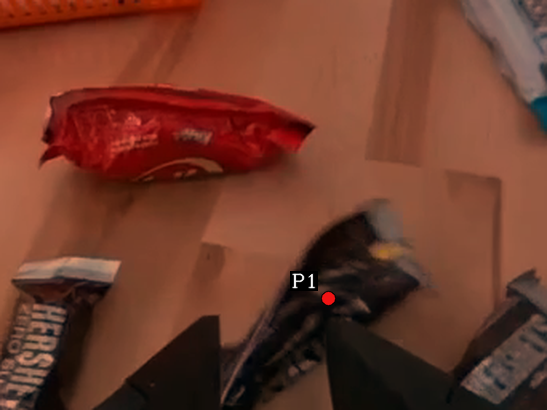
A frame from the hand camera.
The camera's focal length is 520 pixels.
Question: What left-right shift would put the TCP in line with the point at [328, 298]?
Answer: 1.5 centimetres right

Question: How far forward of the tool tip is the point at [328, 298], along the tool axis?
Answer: approx. 2.3 centimetres

